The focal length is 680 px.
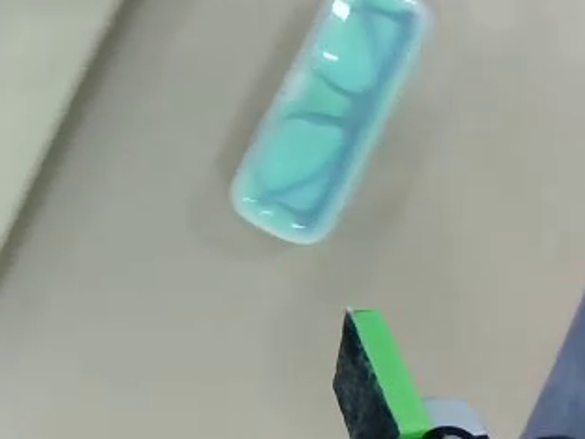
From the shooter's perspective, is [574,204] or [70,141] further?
[574,204]

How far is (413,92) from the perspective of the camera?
0.400 meters

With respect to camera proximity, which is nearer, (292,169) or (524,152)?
(292,169)

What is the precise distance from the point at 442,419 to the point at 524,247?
1.081ft

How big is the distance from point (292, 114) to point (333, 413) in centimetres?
18.3

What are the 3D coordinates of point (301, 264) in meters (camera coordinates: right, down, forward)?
(0.006, 0.026, 0.396)

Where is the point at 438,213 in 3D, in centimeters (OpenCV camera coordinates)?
(8.9, -0.2, 40.5)

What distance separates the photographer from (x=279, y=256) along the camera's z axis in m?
0.394

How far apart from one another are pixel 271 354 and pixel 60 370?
12.7cm

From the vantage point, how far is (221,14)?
1.254ft

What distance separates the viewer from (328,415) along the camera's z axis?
40.4 centimetres

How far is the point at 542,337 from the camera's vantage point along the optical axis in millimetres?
418

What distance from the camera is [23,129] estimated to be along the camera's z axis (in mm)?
337

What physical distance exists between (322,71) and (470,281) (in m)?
0.159

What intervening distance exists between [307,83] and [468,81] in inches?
4.32

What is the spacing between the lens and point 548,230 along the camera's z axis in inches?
16.34

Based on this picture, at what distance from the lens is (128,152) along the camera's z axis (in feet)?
1.244

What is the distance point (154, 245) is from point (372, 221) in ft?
0.424

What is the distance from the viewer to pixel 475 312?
0.412 meters

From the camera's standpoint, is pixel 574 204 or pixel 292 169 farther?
pixel 574 204

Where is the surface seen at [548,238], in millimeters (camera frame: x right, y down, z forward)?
(165, 14, 415)
